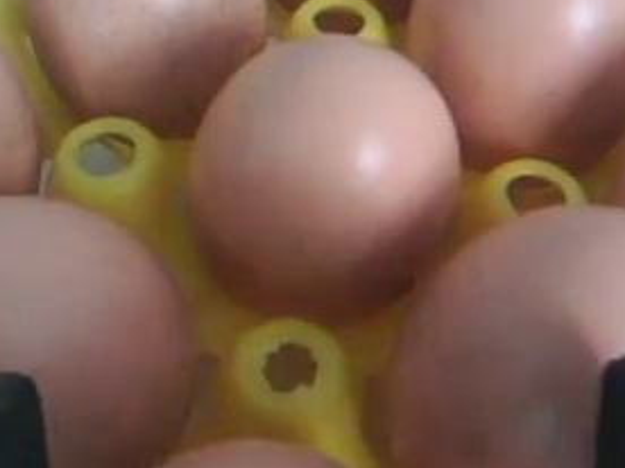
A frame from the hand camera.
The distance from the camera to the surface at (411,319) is 14.7 centimeters.
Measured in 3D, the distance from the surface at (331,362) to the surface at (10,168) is 5.8 centimeters.
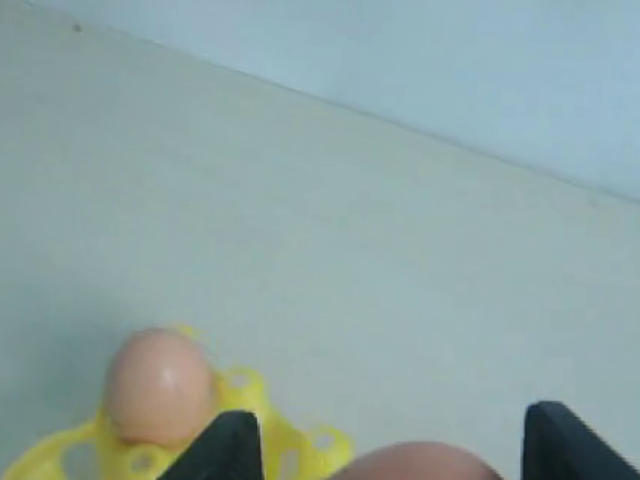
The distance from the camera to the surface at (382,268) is 40.5 centimeters.
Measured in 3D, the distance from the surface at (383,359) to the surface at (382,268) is 6.2 centimeters.
